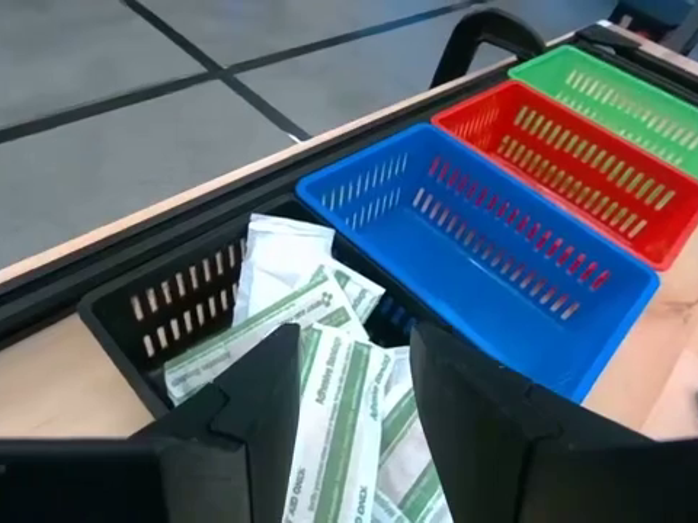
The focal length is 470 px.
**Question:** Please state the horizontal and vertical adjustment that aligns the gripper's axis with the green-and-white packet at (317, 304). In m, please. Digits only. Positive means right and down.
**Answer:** [-0.010, 0.029]

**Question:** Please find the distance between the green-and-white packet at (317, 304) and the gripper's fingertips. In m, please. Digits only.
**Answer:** 0.092

